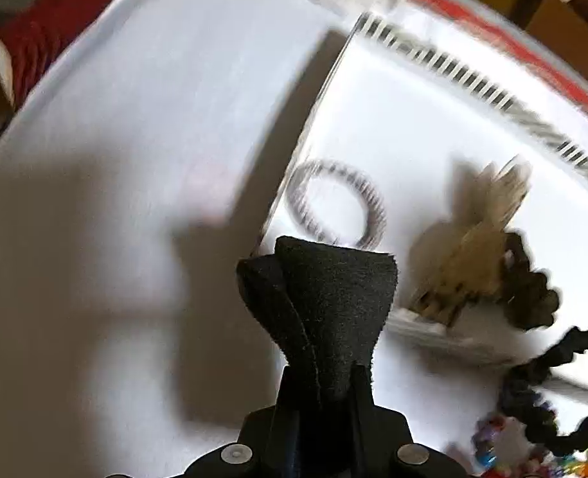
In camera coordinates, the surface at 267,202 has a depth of 226 mm.
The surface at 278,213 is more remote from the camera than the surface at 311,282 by 102 mm.
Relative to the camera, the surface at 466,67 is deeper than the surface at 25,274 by 109 mm.
